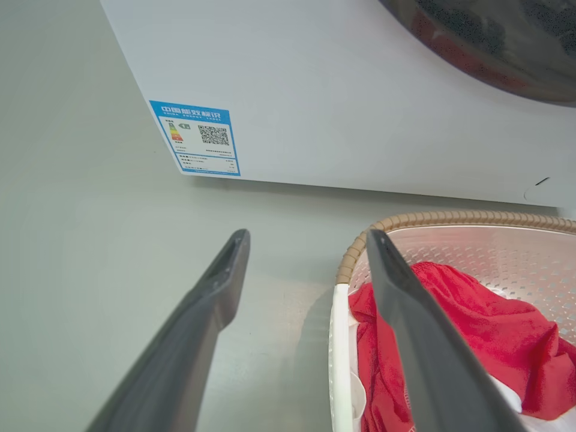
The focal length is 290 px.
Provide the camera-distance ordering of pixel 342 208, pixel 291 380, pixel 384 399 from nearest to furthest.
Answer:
1. pixel 384 399
2. pixel 291 380
3. pixel 342 208

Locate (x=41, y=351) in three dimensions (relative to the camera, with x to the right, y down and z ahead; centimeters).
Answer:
(-24.9, 13.7, 29.6)

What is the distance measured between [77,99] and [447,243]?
20.78 inches

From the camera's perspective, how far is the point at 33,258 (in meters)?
0.337

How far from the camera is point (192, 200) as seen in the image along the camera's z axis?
1.276 feet

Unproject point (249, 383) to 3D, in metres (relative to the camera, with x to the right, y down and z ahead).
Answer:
(-0.039, 0.174, 0.297)

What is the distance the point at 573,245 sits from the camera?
0.248 meters

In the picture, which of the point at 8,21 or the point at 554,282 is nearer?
the point at 554,282

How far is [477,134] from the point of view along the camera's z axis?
266 millimetres

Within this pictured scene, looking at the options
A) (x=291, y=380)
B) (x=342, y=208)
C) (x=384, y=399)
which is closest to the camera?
(x=384, y=399)

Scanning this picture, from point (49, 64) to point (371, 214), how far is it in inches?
21.48

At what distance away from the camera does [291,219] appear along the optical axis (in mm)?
389

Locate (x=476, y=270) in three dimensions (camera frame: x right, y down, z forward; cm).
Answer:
(18.7, 5.4, 27.5)

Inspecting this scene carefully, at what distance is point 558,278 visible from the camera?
0.855ft

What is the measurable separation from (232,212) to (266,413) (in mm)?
231

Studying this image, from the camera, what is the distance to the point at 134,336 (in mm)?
310

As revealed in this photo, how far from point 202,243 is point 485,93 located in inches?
12.71

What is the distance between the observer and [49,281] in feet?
1.075

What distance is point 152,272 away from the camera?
342 millimetres

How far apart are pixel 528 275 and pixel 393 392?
0.601 ft

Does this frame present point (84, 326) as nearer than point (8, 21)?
Yes

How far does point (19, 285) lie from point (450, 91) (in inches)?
18.34
